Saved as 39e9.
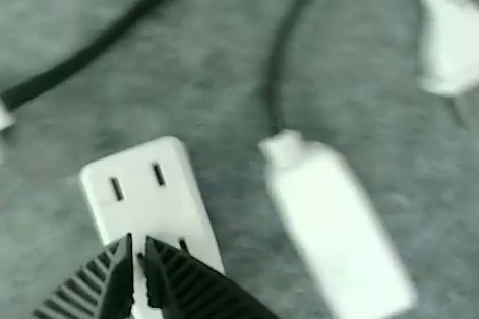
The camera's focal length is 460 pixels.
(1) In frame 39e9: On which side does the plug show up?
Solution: Right.
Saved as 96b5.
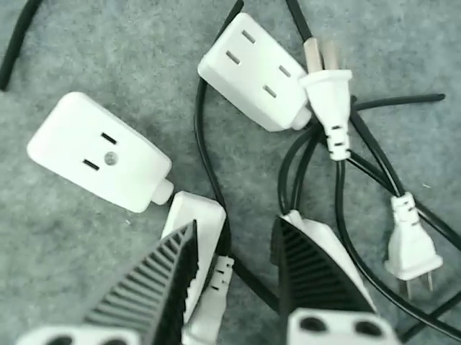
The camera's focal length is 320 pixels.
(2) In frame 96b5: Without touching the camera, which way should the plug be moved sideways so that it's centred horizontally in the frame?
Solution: Right.
